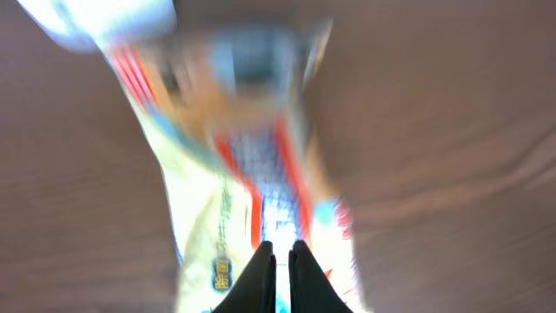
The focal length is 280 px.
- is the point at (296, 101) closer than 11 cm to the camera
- nope
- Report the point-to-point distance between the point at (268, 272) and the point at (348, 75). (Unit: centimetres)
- The vector from the point at (268, 272) to the point at (348, 75) has a length of 19.3 cm.
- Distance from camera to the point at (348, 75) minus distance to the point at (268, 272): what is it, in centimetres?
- The front-to-back separation from the point at (268, 272) back to the point at (348, 75) is 15.6 cm.
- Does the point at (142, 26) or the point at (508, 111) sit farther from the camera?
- From the camera's viewpoint, the farther of the point at (142, 26) and the point at (508, 111) is the point at (508, 111).
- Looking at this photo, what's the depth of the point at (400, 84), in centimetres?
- From the lens, the point at (400, 84) is about 23.6 cm away.
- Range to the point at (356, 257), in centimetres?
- Relative to the camera, the point at (356, 257) sits at a depth of 20.9 cm.
